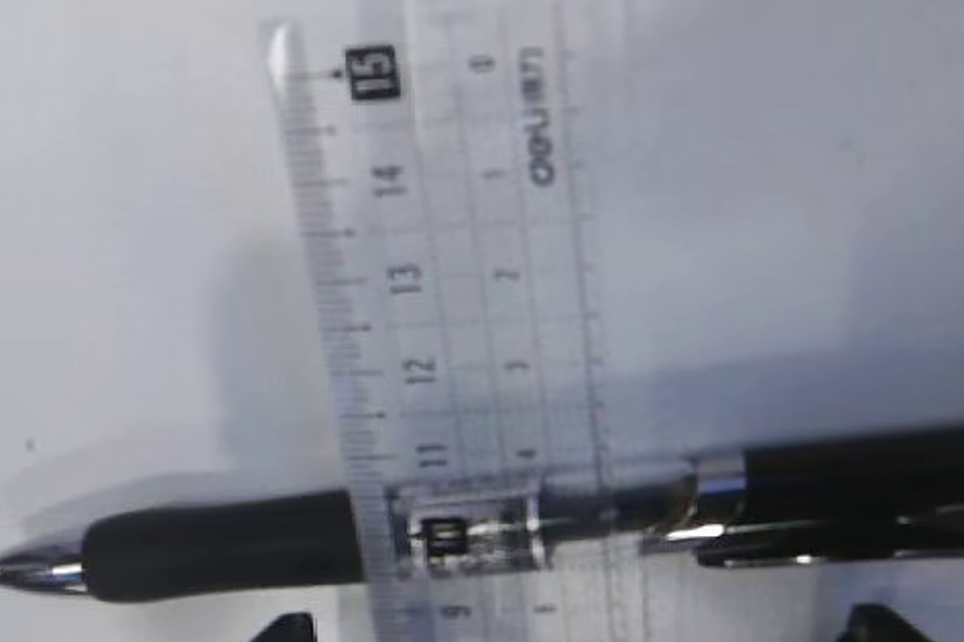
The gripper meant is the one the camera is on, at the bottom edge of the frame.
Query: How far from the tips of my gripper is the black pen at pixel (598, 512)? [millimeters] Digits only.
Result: 17
